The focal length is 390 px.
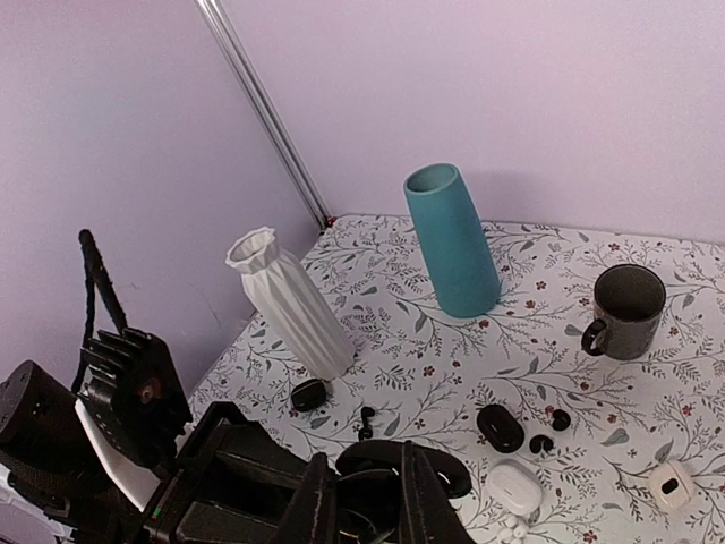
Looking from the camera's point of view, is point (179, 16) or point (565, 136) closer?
point (565, 136)

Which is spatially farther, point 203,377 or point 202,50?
point 203,377

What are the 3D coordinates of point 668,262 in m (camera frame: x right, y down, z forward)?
(0.461, -0.011, 0.458)

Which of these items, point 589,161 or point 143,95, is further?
point 143,95

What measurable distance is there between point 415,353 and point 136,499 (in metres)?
0.45

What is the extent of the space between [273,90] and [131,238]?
0.41 m

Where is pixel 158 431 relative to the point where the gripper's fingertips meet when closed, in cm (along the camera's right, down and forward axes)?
(-7.9, 0.9, 3.0)

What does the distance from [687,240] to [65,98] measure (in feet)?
3.40

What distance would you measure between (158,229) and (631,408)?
78.2 cm

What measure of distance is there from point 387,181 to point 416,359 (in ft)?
1.25

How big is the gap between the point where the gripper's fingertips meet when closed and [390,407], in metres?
0.42

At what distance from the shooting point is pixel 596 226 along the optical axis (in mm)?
564

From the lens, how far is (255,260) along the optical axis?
0.43 metres

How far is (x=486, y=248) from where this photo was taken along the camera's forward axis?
19.70 inches

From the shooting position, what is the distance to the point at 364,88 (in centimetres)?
62.9

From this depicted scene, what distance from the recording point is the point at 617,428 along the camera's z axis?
1.127 feet

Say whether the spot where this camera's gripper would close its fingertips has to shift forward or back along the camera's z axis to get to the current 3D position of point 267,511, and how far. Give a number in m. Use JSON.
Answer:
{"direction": "forward", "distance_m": 0.075}

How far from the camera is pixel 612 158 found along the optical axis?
18.52 inches

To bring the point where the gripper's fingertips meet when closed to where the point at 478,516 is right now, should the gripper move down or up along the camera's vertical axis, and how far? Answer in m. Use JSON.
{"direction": "down", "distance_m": 0.210}

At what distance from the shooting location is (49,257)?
48.5 cm

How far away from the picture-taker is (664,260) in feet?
1.52

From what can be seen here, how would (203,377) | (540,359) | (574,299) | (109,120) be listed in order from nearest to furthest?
(540,359) < (574,299) < (109,120) < (203,377)

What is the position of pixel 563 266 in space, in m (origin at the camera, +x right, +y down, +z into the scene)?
(0.309, -0.004, 0.544)

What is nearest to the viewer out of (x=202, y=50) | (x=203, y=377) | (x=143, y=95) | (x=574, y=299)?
(x=574, y=299)

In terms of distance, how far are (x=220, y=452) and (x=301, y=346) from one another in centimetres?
35.3

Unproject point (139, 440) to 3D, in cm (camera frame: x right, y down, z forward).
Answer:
(-8.1, 6.1, 11.4)

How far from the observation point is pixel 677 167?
41.0 centimetres
